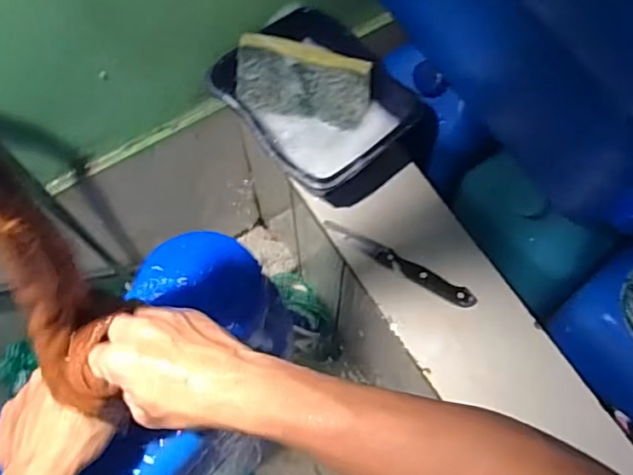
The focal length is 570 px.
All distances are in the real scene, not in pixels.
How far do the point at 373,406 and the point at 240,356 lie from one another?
0.323ft

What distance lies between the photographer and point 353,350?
90.6 cm

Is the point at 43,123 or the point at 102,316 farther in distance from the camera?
the point at 43,123

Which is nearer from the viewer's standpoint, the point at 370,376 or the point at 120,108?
the point at 120,108

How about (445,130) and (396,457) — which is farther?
(445,130)

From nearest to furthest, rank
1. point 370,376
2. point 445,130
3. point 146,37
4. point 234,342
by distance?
point 234,342 < point 146,37 < point 445,130 < point 370,376

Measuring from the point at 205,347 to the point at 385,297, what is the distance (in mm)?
278

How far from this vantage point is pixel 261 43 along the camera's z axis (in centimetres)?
62.7

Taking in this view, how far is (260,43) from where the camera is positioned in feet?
2.05

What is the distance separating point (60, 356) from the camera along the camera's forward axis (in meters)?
0.41

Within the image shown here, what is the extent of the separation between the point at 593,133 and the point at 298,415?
321 millimetres

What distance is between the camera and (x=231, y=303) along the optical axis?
1.761ft

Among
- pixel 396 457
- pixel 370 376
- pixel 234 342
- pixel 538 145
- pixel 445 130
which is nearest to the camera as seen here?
pixel 396 457

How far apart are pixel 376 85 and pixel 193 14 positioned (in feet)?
0.69

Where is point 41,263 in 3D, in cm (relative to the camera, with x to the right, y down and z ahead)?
(-15.5, 1.5, 32.6)

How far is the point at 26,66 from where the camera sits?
0.51 meters

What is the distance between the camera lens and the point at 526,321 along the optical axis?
60.1 centimetres

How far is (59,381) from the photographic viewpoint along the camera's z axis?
41.2 centimetres

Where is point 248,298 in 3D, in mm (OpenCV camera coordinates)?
(-64, 57, 542)

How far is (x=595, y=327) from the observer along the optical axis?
1.831 feet

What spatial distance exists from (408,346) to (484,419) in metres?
0.28

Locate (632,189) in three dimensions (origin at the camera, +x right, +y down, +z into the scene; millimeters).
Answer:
(261, -39, 468)

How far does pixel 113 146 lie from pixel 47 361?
342 mm
